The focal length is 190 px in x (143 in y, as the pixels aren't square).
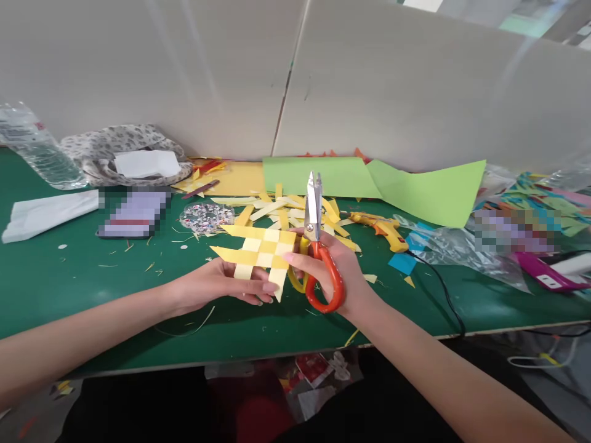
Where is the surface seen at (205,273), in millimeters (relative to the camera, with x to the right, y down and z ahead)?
(-101, 76, 204)

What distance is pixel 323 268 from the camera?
194 millimetres

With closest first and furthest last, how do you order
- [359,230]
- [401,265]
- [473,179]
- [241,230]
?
[241,230]
[401,265]
[359,230]
[473,179]

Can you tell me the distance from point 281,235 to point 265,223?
0.16 metres

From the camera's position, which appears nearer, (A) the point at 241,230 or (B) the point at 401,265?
(A) the point at 241,230

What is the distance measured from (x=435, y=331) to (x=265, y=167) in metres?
0.55

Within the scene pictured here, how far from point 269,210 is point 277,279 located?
0.22 metres

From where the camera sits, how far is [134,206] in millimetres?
323

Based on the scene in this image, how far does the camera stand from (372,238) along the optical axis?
415 millimetres

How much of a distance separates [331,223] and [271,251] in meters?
0.22

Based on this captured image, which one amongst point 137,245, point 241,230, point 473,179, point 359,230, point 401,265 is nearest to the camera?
point 241,230

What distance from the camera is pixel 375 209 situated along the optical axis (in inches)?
19.68

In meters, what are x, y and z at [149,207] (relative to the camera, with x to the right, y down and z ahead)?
(-0.277, -0.035, 0.330)

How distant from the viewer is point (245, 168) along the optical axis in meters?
0.52

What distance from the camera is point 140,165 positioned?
0.37 metres

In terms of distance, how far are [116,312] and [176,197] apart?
0.31 m

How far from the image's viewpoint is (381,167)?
611 millimetres

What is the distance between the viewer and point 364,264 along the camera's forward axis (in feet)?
1.18

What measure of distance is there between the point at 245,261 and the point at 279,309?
4.09 inches

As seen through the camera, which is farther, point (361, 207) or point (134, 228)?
point (361, 207)

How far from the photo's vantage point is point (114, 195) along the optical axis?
1.053 feet

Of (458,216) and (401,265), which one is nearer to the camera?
(401,265)

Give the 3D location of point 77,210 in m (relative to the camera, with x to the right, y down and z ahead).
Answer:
(-0.391, -0.025, 0.292)
